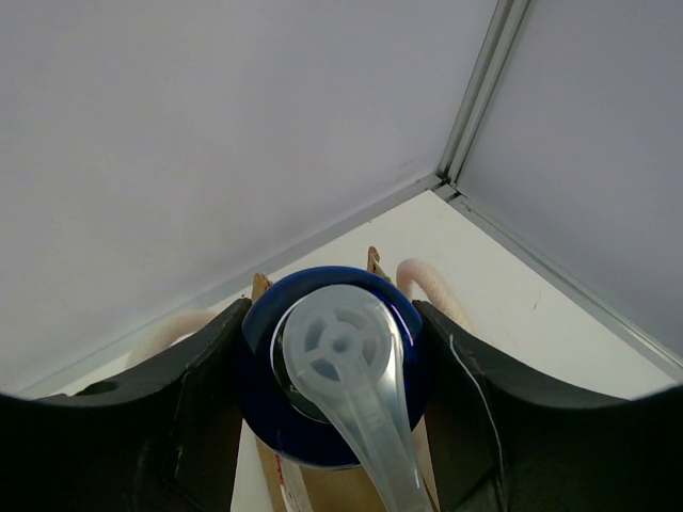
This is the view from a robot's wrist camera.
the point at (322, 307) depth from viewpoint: 10.2 cm
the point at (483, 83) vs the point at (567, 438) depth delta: 50.2 cm
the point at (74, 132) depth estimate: 27.1 cm
